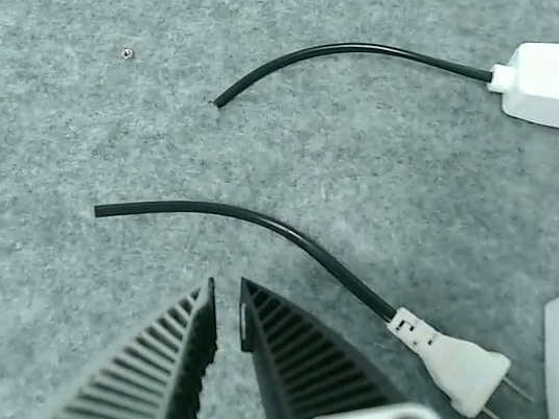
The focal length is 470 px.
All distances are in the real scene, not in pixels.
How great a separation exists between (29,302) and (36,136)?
6.2cm

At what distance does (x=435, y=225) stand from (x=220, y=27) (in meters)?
0.11

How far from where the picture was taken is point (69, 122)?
176 mm

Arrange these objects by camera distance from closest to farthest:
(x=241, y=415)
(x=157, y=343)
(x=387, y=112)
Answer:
(x=157, y=343)
(x=241, y=415)
(x=387, y=112)

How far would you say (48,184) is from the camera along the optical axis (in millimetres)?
169

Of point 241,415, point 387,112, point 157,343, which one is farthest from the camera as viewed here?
point 387,112

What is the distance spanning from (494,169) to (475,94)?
1.20 inches

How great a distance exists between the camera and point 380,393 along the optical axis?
8.5 cm

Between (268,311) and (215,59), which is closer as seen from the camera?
(268,311)

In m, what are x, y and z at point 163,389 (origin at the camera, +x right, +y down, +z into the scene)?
(-0.021, 0.032, 0.084)

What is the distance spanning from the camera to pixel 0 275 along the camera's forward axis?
0.519ft

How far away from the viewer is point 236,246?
0.17 m

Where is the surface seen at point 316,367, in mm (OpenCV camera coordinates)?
(7, 30, 92)

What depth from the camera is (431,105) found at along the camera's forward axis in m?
0.18

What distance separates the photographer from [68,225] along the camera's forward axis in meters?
0.16

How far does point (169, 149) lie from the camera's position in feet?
0.57

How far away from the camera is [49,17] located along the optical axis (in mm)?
192

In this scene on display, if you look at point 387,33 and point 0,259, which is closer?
point 0,259

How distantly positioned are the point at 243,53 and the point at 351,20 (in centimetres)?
4.6

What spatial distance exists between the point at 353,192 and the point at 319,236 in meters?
0.02

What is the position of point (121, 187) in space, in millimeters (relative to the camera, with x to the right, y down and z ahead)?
(-57, -8, 169)

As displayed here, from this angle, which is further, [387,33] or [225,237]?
[387,33]

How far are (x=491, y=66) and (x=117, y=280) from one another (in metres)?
0.16
